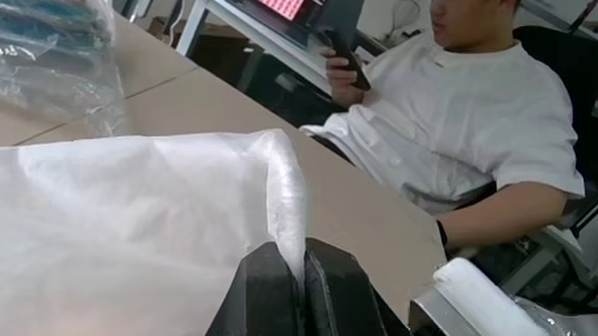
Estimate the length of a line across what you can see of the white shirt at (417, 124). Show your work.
Actual size ≈ 48.7 cm
Edges: (323, 136), (571, 106)
Size in the image = √((571 - 323)² + (136 - 106)²) = 250 px
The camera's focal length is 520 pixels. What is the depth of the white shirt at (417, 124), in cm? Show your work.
Depth = focal length × actual size / size in the image = 520 × 48.7 / 250 = 101.3 cm
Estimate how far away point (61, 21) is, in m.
0.448
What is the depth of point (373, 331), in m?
0.066
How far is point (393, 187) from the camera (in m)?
1.081
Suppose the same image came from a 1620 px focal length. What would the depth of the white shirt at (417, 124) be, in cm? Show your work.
Depth = focal length × actual size / size in the image = 1620 × 48.7 / 250 = 315.6 cm
